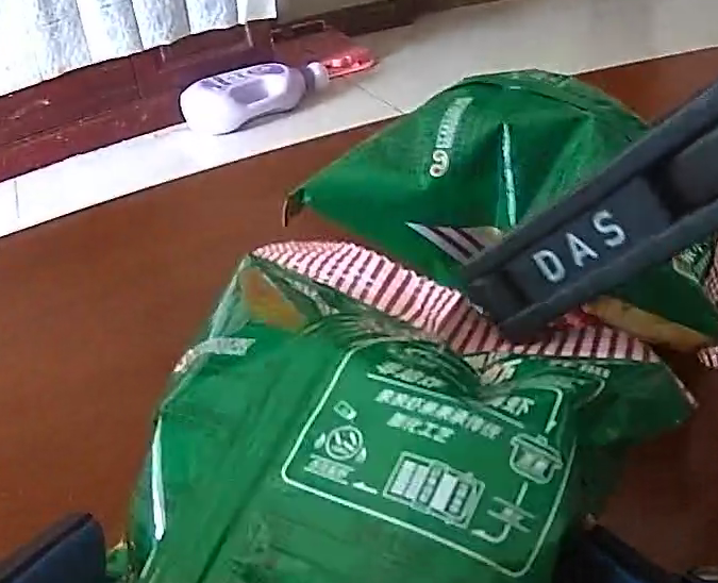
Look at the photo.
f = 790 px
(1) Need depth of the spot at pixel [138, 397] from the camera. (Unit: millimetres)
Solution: 229 mm.
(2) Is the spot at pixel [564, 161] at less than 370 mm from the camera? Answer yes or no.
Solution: Yes.
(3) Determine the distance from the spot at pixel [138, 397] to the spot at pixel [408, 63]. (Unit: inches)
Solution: 70.2 in.
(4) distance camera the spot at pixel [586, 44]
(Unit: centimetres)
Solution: 190.5 cm.
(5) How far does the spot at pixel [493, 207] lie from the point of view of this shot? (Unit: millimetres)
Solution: 205 mm.
